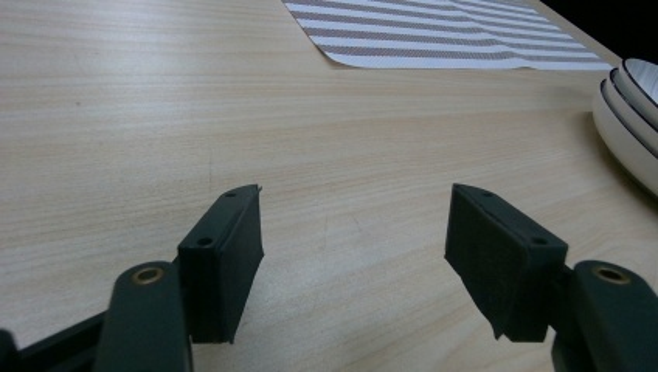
[request] Tell me the depth offset from the surface at (x=326, y=289) to the surface at (x=385, y=33). A rough figure will do.
[reply] about 6 inches
[request] Calculate the distance from the surface at (x=326, y=289) to the surface at (x=385, y=33). A rough figure will do.
[reply] about 9 inches
[request] I want to know how far the surface at (x=124, y=113) is from the camera. A rough figure will do.
[reply] about 6 inches
[request] how far away is the surface at (x=124, y=113) from the surface at (x=444, y=337)
A rough figure will do.
[reply] about 6 inches
[request] At what distance from the camera does the surface at (x=343, y=126) appear? A rough figure will do.
[reply] about 7 inches
